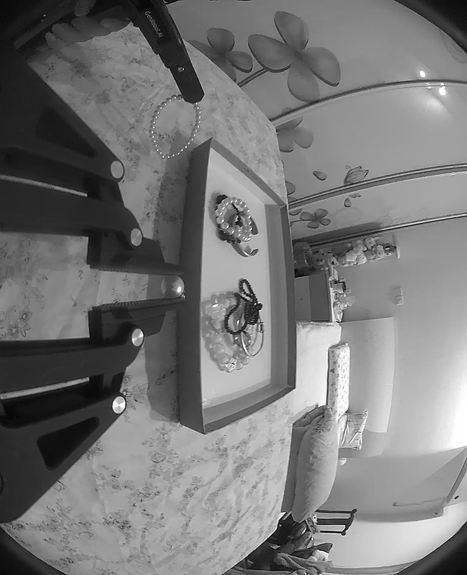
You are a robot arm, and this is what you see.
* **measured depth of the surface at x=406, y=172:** 102 centimetres
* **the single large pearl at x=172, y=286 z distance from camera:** 12 centimetres
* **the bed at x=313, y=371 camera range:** 130 centimetres
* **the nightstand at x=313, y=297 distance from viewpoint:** 192 centimetres
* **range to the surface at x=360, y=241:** 184 centimetres
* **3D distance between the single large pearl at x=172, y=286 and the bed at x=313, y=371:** 142 centimetres
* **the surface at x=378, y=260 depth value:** 187 centimetres
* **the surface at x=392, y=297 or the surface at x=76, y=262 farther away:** the surface at x=392, y=297
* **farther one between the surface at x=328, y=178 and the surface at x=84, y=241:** the surface at x=328, y=178
